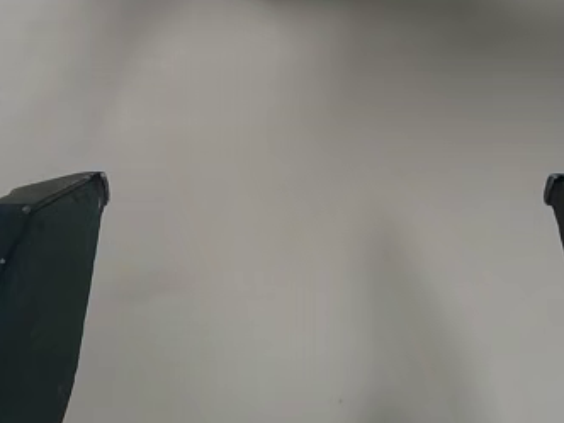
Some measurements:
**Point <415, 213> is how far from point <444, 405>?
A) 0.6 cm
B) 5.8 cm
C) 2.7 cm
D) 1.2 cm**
B

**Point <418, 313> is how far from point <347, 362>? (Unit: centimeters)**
2.2 cm

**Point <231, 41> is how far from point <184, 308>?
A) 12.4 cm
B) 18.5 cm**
A

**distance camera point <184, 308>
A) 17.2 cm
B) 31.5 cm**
A

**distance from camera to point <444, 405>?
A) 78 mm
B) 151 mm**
B

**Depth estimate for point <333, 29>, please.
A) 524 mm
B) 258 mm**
B

